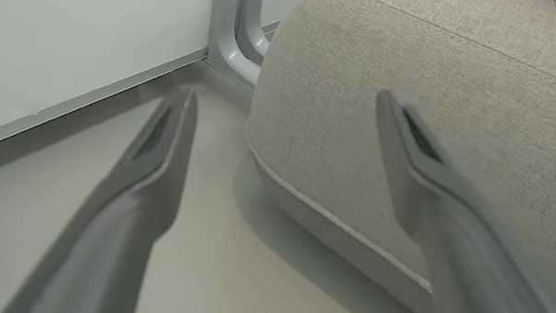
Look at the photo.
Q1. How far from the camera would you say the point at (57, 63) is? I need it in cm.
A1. 50.6 cm

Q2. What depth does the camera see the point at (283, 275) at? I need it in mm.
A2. 532 mm

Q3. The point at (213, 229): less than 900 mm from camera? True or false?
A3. true

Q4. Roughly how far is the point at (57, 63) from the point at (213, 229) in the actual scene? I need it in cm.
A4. 26.9 cm

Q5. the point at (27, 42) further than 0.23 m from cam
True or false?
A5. true

